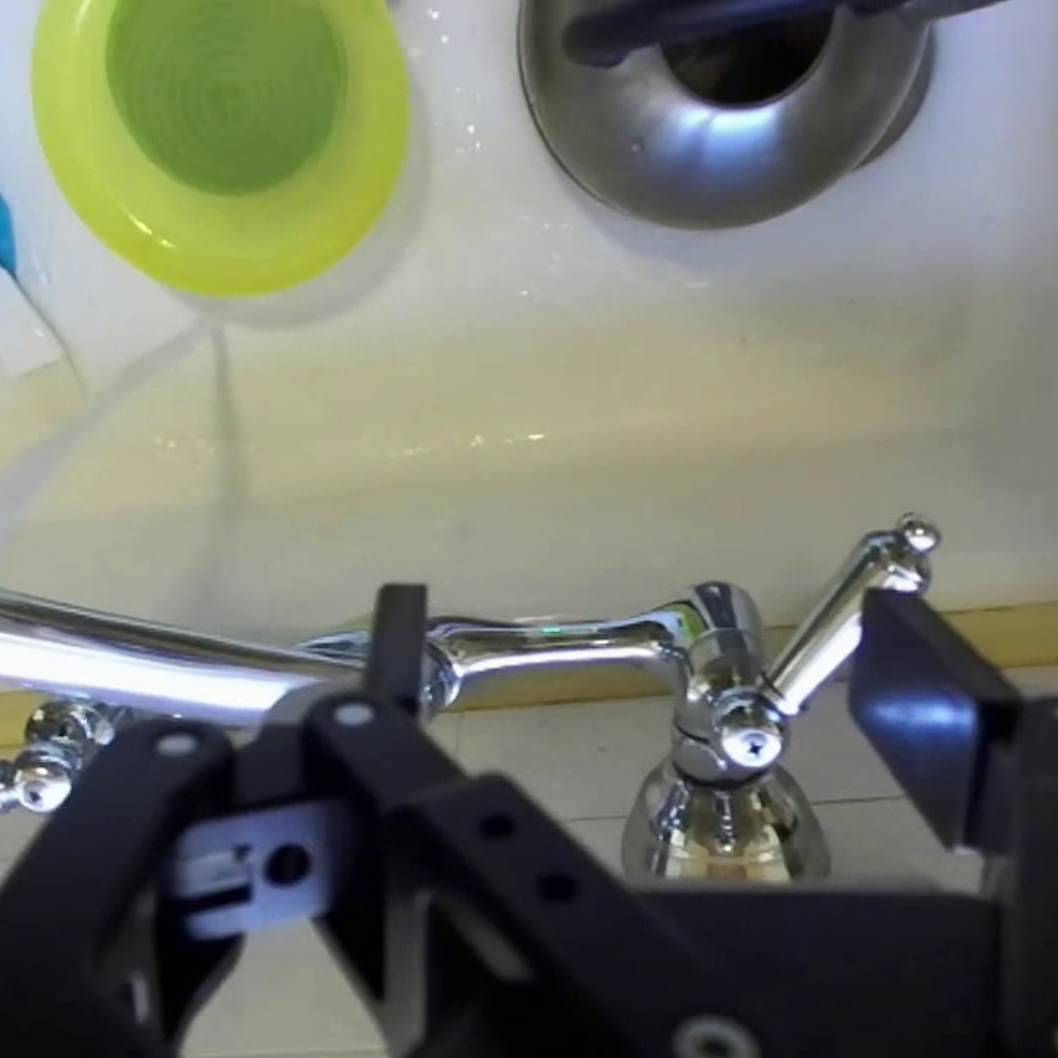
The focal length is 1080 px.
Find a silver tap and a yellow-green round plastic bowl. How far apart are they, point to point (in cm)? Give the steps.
Silver tap: pixel (102, 659), depth ≈ 29.3 cm
Yellow-green round plastic bowl: pixel (219, 105), depth ≈ 54.0 cm
Difference in the image plane ≈ 25.0 cm
Depth difference = 54.0 − 29.3 = 24.7 cm
Distance = √(difference in the image plane² + depth difference²) = √(25.0² + 24.7²) = 35.1 cm
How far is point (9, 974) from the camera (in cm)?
8.2
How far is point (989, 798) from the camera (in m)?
0.128
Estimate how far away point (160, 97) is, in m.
0.541
